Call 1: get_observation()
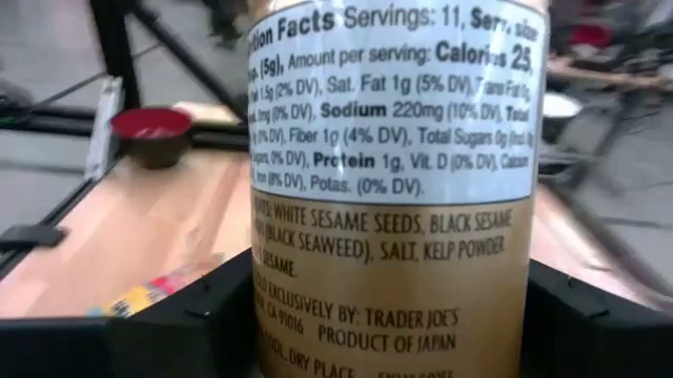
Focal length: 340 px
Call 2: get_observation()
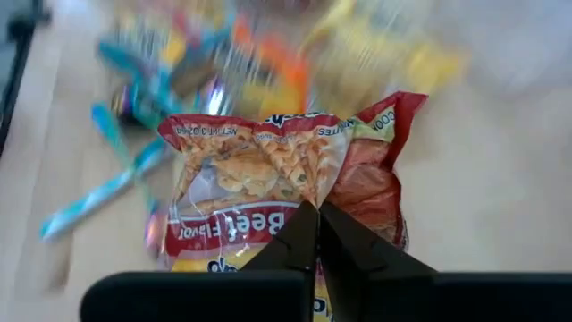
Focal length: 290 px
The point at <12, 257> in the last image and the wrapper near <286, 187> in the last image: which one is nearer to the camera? the wrapper near <286, 187> in the last image
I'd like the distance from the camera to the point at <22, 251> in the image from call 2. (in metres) 0.248 metres
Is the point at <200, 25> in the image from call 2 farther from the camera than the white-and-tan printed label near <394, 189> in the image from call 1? yes
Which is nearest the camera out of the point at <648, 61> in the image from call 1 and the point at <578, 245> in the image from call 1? the point at <578, 245> in the image from call 1
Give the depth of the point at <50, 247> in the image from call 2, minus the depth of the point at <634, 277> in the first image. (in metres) -0.188 metres
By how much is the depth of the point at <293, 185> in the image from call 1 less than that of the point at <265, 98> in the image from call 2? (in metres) 0.130 metres
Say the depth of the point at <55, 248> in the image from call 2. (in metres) 0.246 metres
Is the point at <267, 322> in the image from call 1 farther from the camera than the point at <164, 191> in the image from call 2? no
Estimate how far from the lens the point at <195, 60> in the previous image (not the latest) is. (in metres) 0.494 metres
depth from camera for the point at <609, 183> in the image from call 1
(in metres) 2.543 metres
